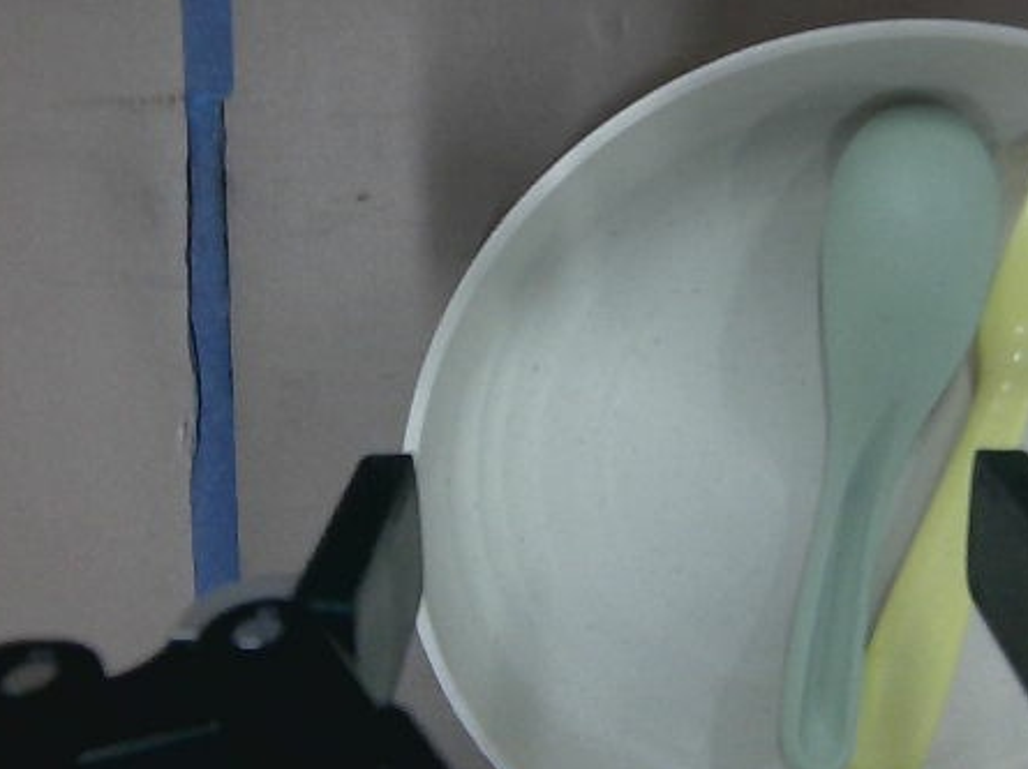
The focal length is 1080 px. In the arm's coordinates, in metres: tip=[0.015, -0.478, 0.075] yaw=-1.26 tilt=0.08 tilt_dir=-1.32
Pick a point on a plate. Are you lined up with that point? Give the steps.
Plate: at (615, 421)
Going straight down, the gripper lands at: (649, 334)
Gap right in the image ≈ -0.008 m
Gap up in the image ≈ -0.021 m
Image right, in the arm's axes = (cos(yaw), sin(yaw)) = (cos(-1.26), sin(-1.26)) = (0.306, -0.952)
Image up, in the arm's axes = (-sin(yaw), cos(yaw)) = (0.952, 0.306)
Move = gap right × image right + gap up × image up = -0.008 × (0.306, -0.952) + (-0.021) × (0.952, 0.306) = (-0.022, 0.001) m
Goal = tip + move = (0.015, -0.478) + (-0.022, 0.001) = (-0.007, -0.477) m
Length of the move = √((-0.022)² + 0.001²) = 0.022 m
Lined up (within 0.02 m)? 0.022 ≥ 0.02, so no
